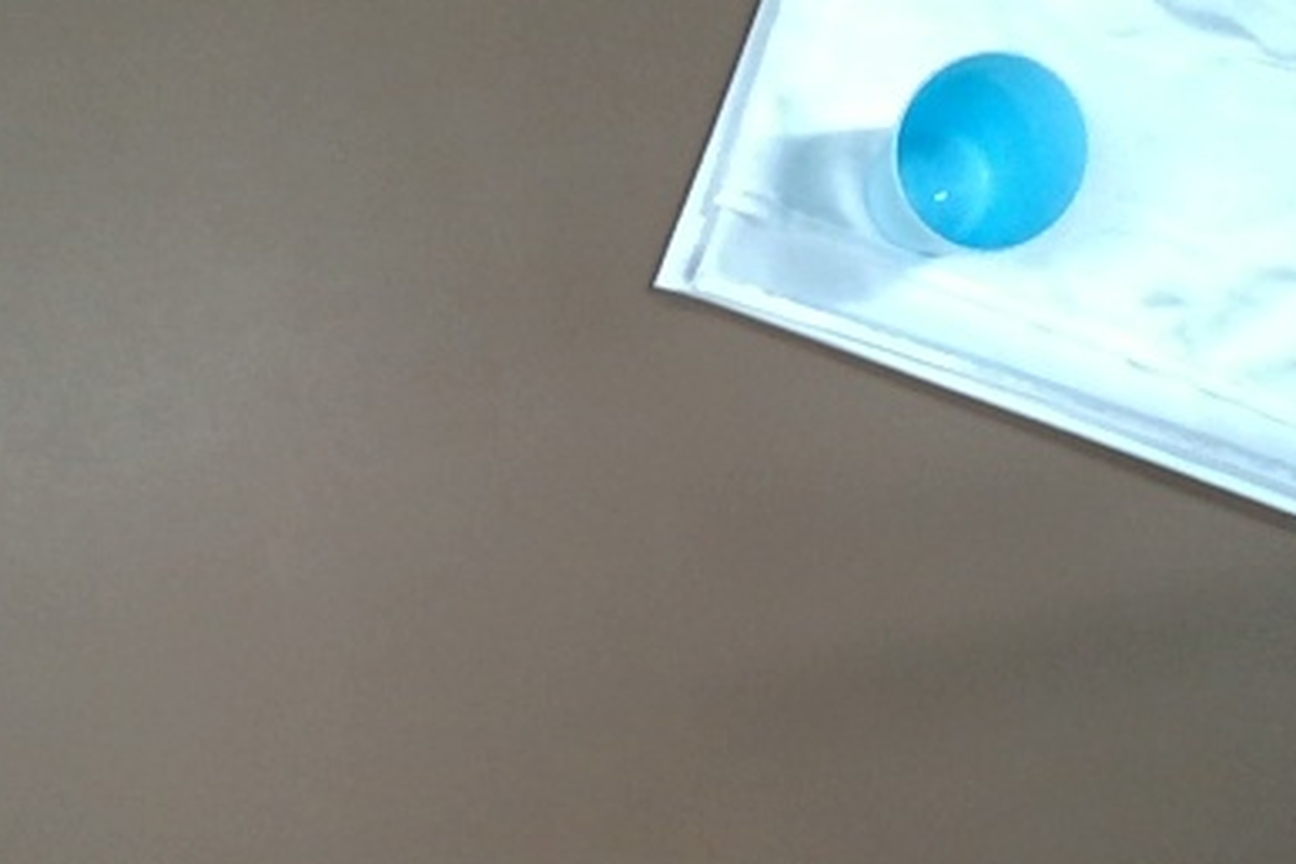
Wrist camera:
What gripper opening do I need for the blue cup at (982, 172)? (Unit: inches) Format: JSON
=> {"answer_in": 3.1}
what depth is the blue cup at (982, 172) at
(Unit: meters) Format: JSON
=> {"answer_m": 0.538}
